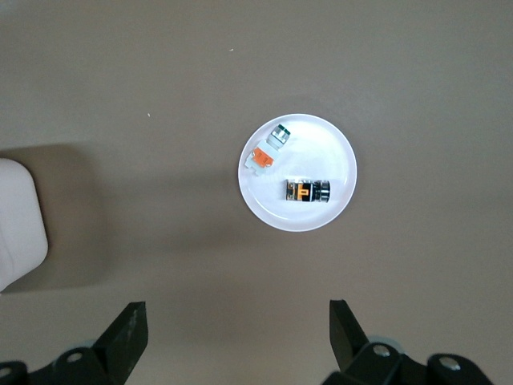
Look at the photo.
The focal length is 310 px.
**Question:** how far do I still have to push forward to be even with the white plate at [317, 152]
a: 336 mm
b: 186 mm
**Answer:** a

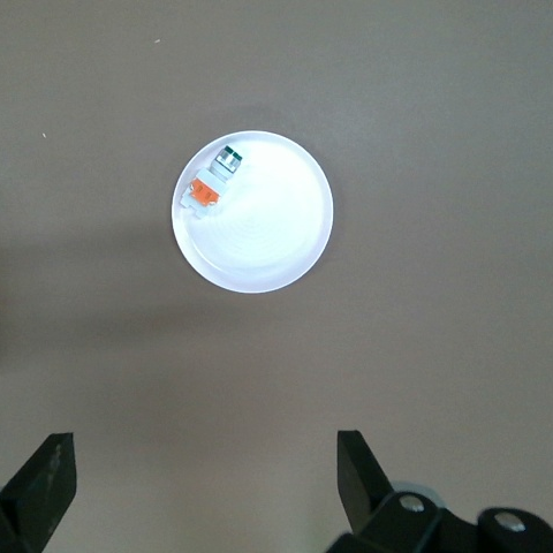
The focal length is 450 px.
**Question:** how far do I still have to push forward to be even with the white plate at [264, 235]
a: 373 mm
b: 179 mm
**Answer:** a

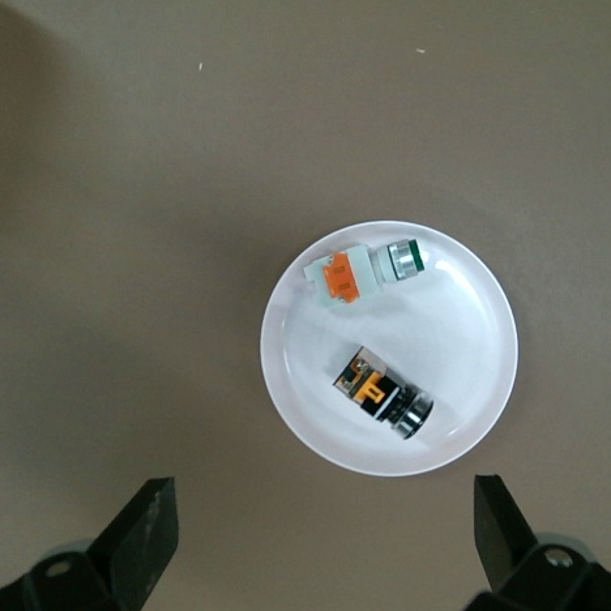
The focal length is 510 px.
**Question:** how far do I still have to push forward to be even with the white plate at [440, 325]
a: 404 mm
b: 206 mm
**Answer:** b

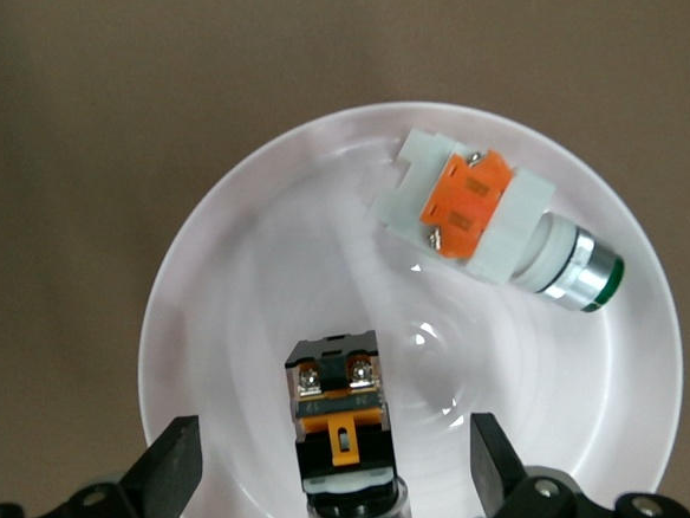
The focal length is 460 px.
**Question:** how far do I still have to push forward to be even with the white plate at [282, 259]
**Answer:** 9 mm

